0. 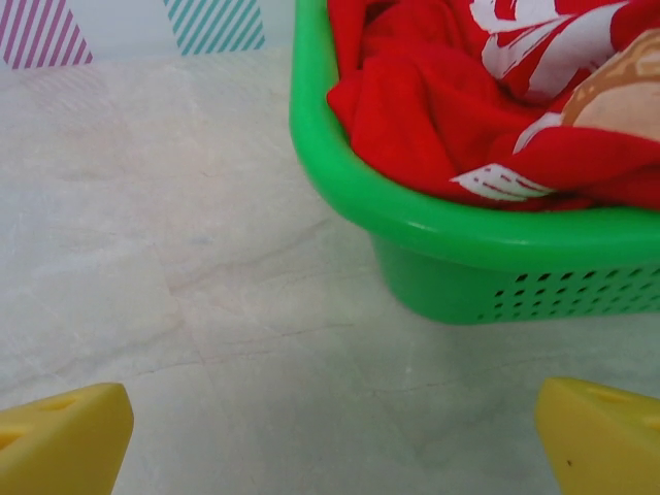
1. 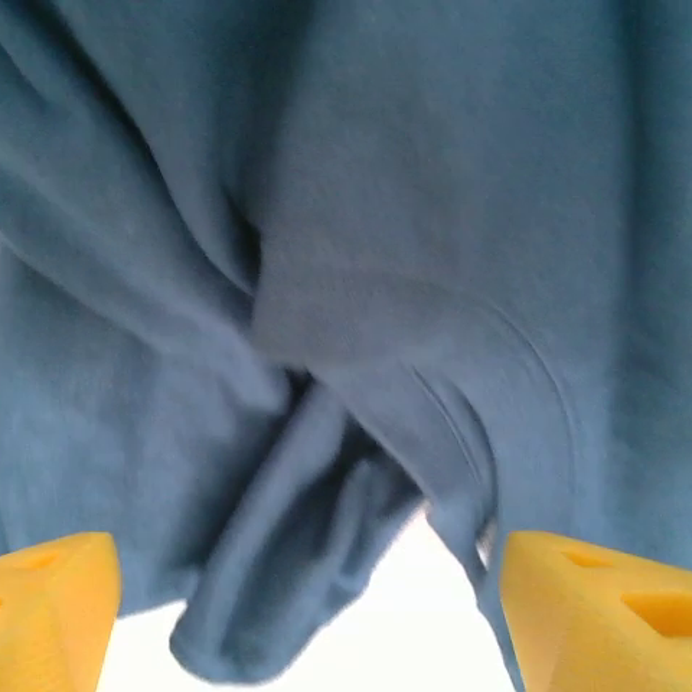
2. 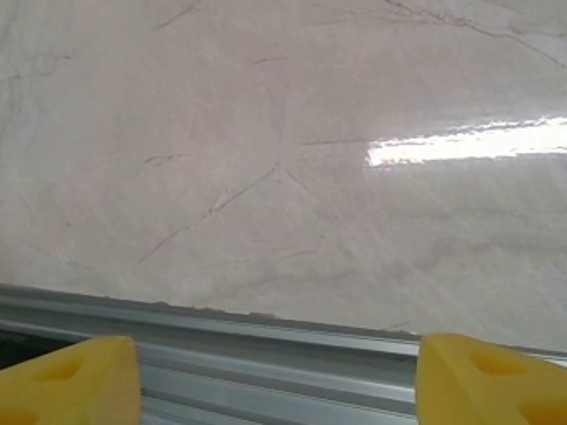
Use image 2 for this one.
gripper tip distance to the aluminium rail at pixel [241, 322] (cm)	26
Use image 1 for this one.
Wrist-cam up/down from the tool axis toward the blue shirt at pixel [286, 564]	down
